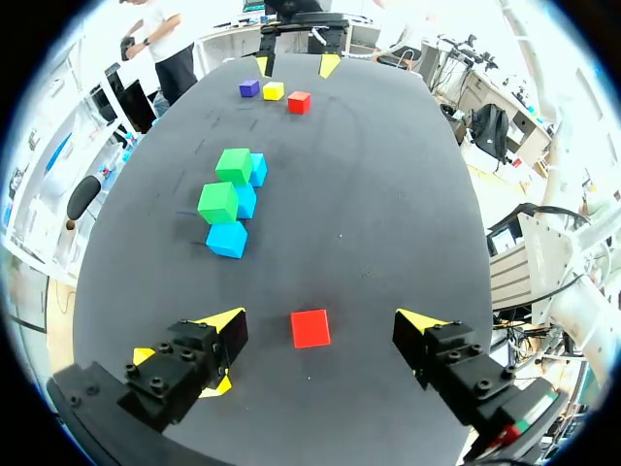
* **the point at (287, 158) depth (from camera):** 262 mm.
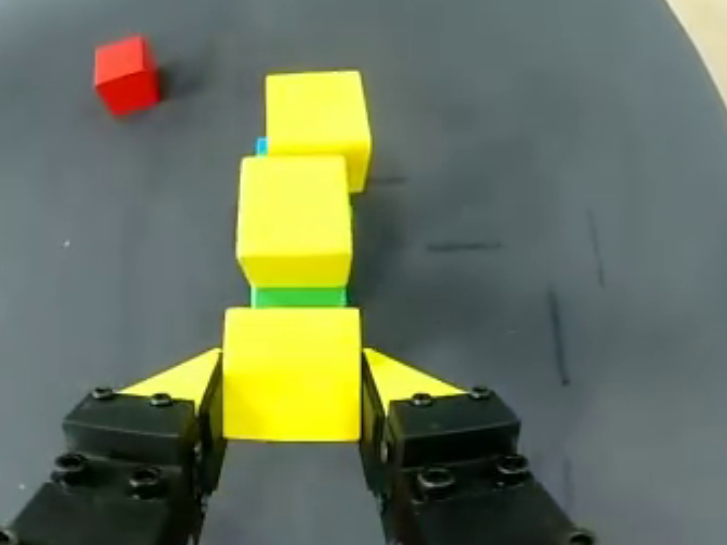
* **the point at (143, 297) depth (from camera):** 194 mm.
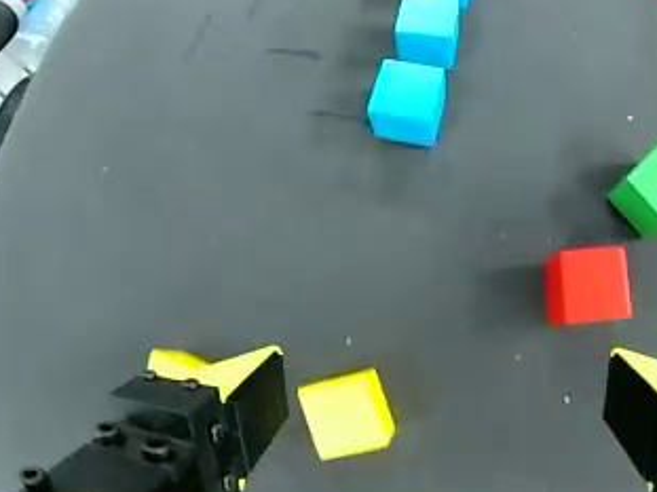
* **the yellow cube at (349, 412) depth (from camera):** 169 mm.
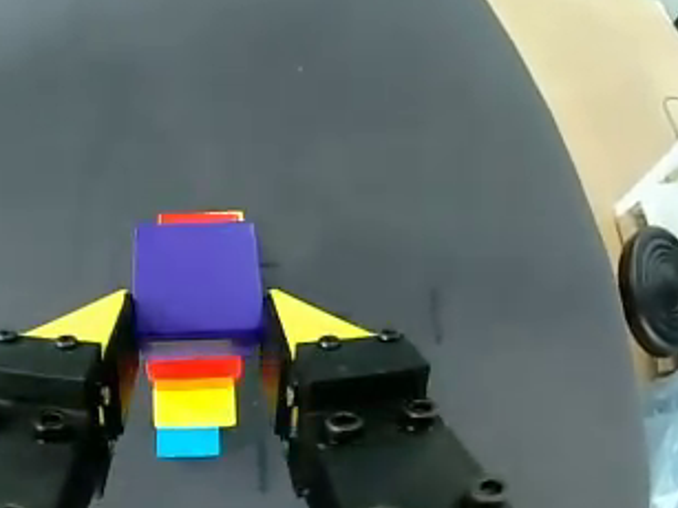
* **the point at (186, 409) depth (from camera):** 162 mm.
